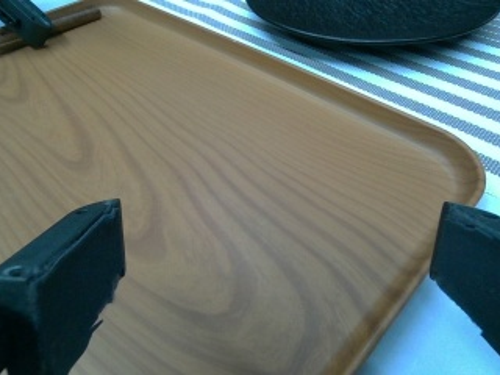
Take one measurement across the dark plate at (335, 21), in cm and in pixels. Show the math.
True size ≈ 15.3 cm
Opposite edges: (271, 21), (486, 21)
Size in pixels = 486 - 271 = 215 px
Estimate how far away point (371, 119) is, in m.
0.201
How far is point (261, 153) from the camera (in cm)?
19.0
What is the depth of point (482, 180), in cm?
15.7
